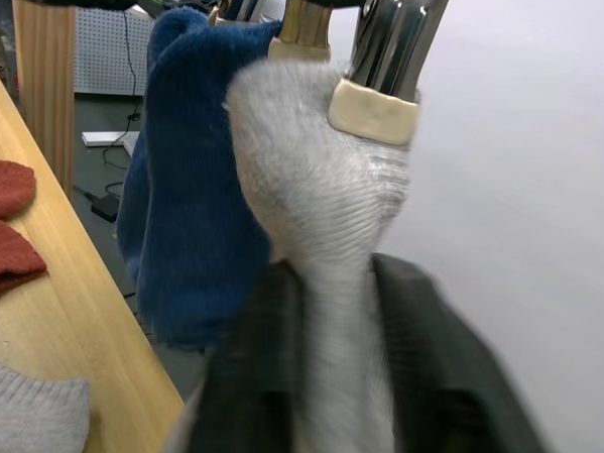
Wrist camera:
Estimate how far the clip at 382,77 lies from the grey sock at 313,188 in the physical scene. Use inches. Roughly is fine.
1 in
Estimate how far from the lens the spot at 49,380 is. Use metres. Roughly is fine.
0.20 m
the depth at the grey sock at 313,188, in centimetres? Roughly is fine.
8 cm
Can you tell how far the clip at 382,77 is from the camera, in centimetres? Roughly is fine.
8 cm
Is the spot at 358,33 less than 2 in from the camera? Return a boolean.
False
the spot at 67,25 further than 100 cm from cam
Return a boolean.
False
